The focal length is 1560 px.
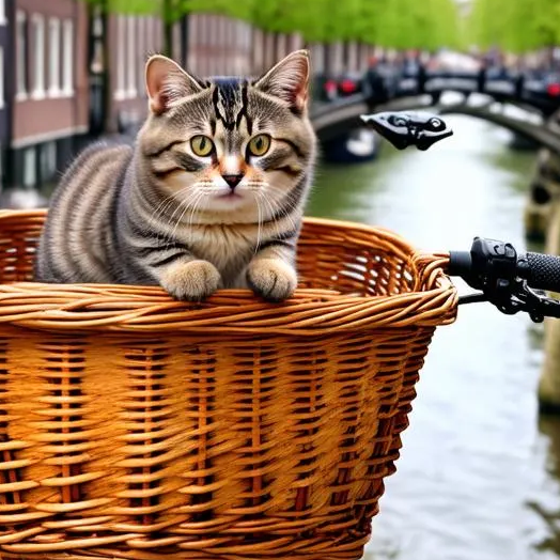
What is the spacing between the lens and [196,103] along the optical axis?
2.63 metres

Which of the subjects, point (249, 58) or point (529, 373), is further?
point (249, 58)

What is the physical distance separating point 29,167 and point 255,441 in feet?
125

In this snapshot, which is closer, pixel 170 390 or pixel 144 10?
pixel 170 390

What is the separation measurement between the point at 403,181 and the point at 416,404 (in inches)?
1217

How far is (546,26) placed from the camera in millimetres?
60357

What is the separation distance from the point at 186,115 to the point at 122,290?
0.40 m

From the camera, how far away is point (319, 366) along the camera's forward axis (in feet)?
8.01

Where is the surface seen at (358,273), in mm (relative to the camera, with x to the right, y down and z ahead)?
(192, -17, 3826)

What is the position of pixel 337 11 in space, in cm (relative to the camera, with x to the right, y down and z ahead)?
(218, -1023, 5915)

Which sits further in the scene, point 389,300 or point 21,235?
point 21,235

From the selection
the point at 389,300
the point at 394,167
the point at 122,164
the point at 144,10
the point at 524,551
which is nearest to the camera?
the point at 389,300

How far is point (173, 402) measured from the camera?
2.41 metres

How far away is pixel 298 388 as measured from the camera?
2.44m

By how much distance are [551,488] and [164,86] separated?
12.3 m

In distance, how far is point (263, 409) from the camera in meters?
2.44

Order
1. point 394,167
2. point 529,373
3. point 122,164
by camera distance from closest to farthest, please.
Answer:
point 122,164
point 529,373
point 394,167

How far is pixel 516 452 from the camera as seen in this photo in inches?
613

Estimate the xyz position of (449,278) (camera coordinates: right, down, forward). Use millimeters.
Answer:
(301, -3, 2792)

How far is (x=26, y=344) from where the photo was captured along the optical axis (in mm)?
2380

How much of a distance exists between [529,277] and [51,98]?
39.5 meters

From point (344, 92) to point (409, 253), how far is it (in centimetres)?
3672

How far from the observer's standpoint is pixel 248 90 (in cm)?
266
